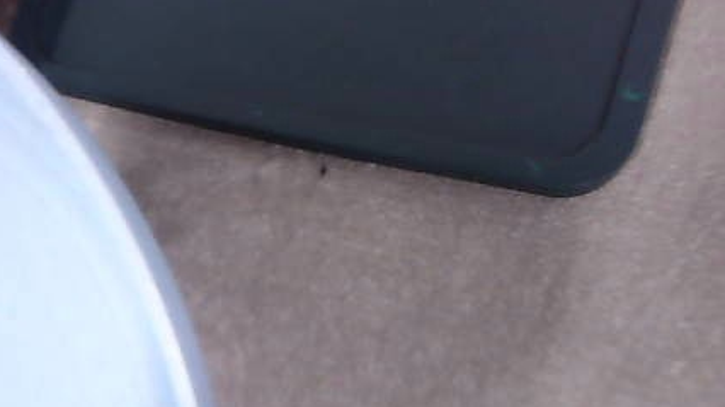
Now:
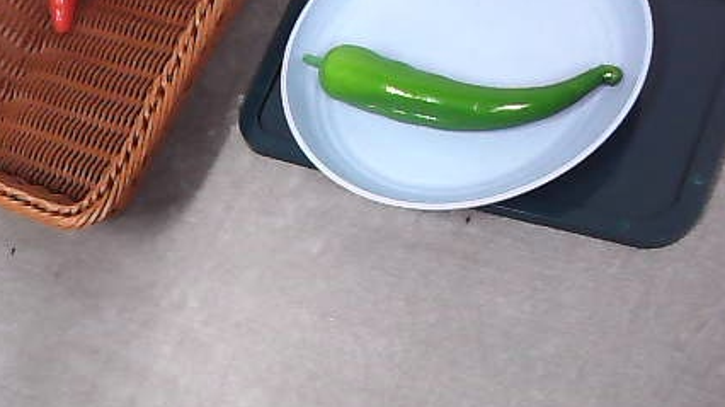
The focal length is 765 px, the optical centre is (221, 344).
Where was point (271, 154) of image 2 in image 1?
[54, 91]
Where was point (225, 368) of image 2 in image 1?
hidden
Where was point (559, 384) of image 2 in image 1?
[454, 401]
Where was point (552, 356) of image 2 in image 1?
[443, 363]
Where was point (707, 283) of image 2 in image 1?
[648, 244]
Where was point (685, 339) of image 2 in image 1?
[620, 328]
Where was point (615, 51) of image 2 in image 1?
out of view
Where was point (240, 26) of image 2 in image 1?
out of view
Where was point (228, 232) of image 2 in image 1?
hidden
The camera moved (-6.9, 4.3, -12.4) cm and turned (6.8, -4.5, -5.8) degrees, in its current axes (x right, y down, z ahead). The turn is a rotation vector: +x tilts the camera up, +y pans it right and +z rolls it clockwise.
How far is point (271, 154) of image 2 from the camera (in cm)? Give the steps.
In image 1: (54, 91)
Lens distortion: small
With the camera's turn undone = (54, 91) rotated by (-6.8, 4.5, 5.8) degrees = (141, 179)
Disparity in x = 141 − 271 = -130 px
Pixels from centre = 141 − 221 = -80 px
Depth = (focal length × move right − pixels from centre × move ahead) ÷ disparity = (765 × (-6.9) − (-80) × (-12.4)) ÷ (-130) = (-5278.5 − 992) ÷ (-130) = -6270.5 ÷ (-130) = 48.2 cm
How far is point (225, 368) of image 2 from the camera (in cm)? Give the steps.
In image 1: hidden, so can't triangulate
Estimated depth ≈ 45.6 cm
